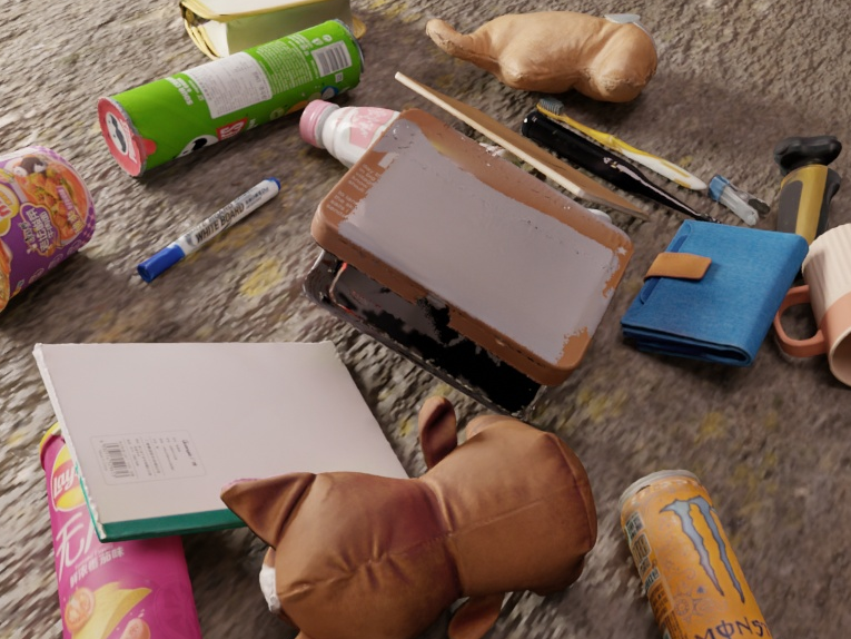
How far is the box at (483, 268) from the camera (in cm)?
77.3
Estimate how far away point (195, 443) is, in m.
0.624
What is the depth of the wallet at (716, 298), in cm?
78.3
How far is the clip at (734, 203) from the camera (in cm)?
90.8
